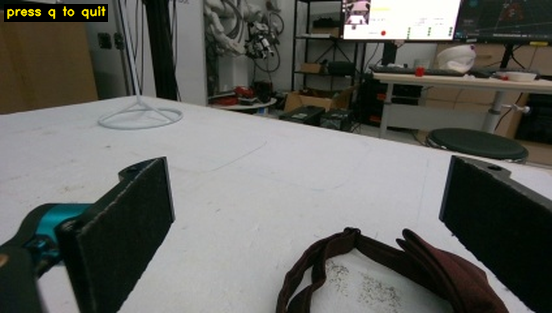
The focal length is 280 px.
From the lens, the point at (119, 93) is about seven feet away.
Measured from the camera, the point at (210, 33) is nine feet away.
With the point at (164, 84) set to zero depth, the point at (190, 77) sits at four feet.
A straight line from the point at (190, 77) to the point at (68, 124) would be seven feet long.
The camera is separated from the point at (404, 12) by five feet.
